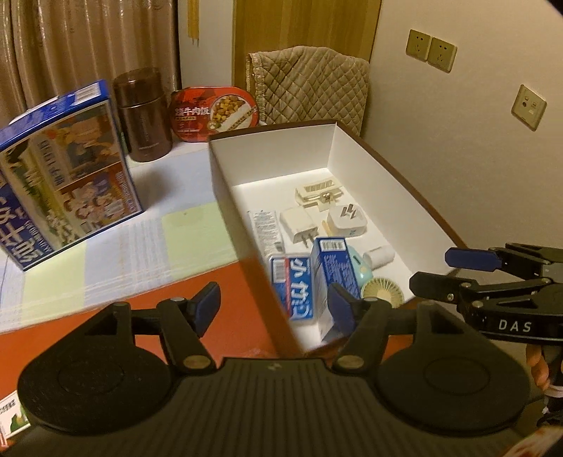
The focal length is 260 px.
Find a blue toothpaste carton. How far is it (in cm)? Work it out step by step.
Position in the image: (294, 285)
Edge pixels: (289, 255), (293, 321)
Size in the image = √((293 − 289)² + (321 − 255)²) = 66 px
Real size ≈ 7.7 cm
Distance from the camera = focal length × real size / size in the image = 260 × 7.7 / 66 = 30.3 cm
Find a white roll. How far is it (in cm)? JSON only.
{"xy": [380, 257], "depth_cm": 37.3}
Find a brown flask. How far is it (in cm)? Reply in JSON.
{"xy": [144, 116], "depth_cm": 45.6}
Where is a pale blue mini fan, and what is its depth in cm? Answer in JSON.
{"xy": [378, 288], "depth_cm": 31.6}
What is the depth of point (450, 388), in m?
0.042
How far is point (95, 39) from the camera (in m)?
0.807
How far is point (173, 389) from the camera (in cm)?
4.9
